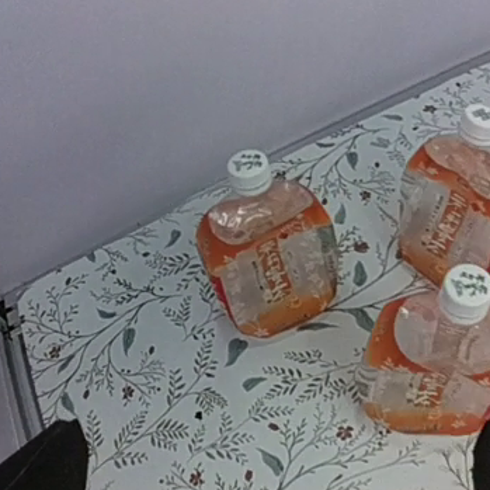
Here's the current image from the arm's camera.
**If you counted objects on each side of the photo's vertical midline, which side's count, right or left, would leave out the orange-drink bottle located at (461, 216)?
(A) right
(B) left**
B

**With zero at the image's left edge, would a horizontal ruler reading at the white cap located at (249, 166) exceed one at the orange-drink bottle located at (461, 216)?
(A) yes
(B) no**
B

